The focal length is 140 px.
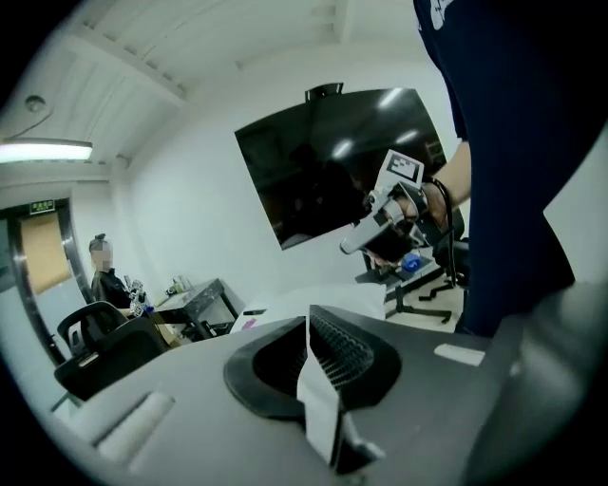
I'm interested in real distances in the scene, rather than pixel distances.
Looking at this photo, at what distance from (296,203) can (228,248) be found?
2.924ft

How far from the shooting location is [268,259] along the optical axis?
1.241 metres

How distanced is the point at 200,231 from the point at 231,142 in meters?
0.870

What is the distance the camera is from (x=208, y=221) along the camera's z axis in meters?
1.192

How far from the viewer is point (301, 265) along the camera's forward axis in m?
1.240

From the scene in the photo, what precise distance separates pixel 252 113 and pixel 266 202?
0.994m

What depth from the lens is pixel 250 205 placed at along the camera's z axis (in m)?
1.153

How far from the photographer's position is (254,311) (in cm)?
111.1

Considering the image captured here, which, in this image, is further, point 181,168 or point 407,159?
point 181,168

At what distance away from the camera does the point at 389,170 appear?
0.632 ft

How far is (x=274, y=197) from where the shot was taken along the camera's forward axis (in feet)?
2.339

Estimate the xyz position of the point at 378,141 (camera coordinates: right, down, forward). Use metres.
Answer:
(0.387, -0.520, 0.645)

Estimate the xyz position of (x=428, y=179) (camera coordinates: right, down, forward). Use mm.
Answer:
(212, -101, 196)

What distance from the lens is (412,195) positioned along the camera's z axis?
6.87 inches

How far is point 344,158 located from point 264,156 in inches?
16.19

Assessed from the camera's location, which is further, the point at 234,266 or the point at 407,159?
the point at 234,266

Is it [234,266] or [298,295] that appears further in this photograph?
[234,266]
